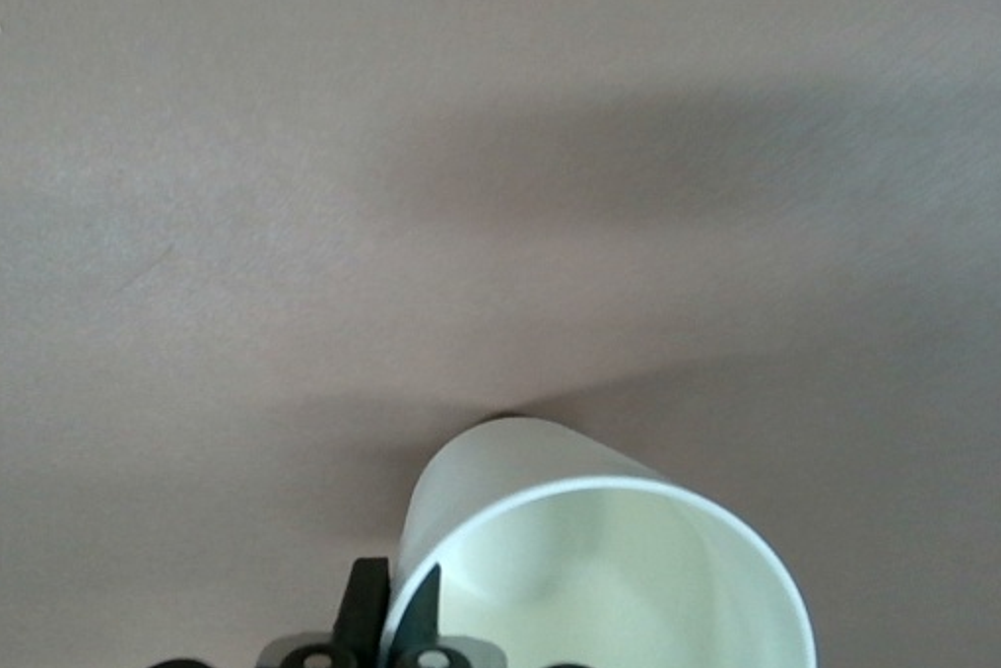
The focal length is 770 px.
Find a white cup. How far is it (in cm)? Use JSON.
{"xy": [574, 556], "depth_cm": 21.5}
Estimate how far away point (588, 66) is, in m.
0.19
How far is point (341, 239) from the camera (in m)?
0.20
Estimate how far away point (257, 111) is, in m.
0.20
